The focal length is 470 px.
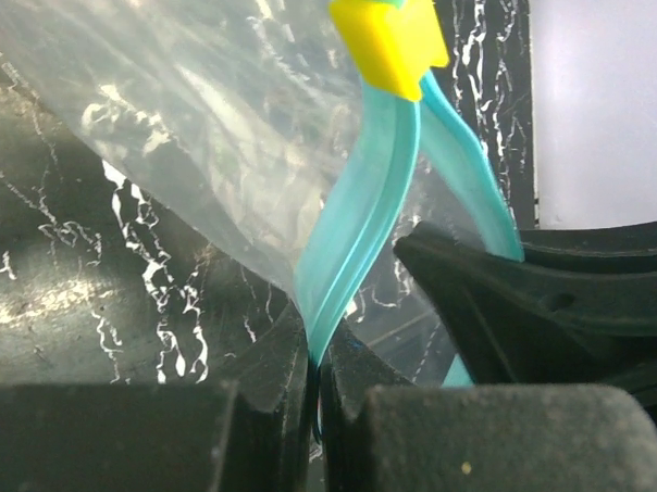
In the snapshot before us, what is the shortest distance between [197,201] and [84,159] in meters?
0.076

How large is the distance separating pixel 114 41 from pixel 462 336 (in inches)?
10.26

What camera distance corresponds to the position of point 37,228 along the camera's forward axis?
0.264 m

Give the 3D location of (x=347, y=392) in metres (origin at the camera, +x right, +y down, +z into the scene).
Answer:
(0.003, 0.023, 0.072)

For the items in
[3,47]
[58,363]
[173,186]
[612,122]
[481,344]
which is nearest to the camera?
[481,344]

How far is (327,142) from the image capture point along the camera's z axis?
0.395 meters

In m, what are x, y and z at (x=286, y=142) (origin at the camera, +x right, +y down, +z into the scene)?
(-0.033, -0.081, 0.369)

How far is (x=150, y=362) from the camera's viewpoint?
31.5 centimetres

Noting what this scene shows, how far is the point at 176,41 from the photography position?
0.306 metres

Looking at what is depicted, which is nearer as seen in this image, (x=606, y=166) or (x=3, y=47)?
(x=3, y=47)

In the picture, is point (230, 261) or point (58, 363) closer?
point (58, 363)

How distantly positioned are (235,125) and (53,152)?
12.1cm

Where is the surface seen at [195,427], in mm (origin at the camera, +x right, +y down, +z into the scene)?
(-9, 12, 32)

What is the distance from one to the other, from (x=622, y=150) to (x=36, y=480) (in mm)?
706

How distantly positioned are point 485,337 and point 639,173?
1.818 feet

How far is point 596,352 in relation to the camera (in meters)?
0.128

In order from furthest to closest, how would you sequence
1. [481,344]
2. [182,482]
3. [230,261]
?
1. [230,261]
2. [481,344]
3. [182,482]

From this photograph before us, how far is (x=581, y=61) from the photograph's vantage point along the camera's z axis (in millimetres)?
609

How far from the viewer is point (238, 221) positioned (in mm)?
348

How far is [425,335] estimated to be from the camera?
0.510 meters

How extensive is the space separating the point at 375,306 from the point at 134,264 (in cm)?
23.5

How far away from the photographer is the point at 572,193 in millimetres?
659

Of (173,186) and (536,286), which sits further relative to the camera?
(173,186)
